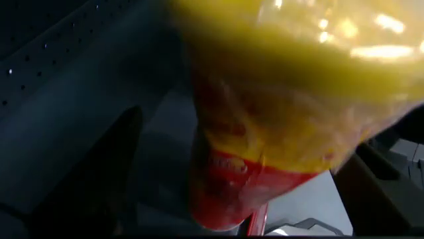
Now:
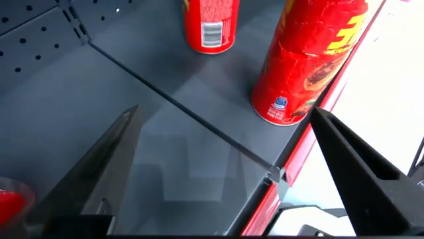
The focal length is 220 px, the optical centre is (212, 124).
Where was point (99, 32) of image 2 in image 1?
out of view
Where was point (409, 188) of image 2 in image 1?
on the gripper
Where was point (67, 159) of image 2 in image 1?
out of view
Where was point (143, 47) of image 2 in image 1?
[29, 167]
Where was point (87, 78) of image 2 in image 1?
out of view
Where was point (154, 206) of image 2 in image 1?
out of view
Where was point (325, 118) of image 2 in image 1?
on the gripper
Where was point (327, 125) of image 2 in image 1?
on the gripper
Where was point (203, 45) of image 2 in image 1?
hidden
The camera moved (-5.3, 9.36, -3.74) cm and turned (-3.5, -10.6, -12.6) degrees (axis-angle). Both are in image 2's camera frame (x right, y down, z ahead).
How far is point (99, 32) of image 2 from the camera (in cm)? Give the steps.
In image 1: out of view, so can't triangulate
Estimated depth ~ 30.1 cm
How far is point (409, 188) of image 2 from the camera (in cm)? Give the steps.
In image 1: it moves with the camera, so can't triangulate
Estimated depth ~ 7.6 cm
